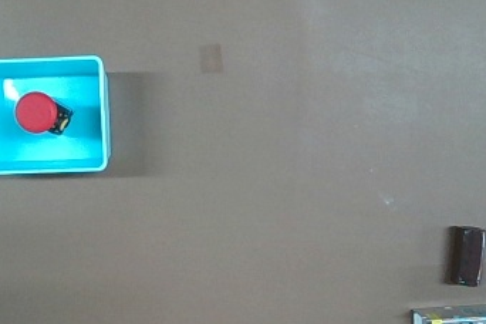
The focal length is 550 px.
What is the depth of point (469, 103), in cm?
59.3
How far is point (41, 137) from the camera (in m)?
0.596
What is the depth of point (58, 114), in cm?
53.2
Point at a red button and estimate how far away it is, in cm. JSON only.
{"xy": [34, 111], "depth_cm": 51.7}
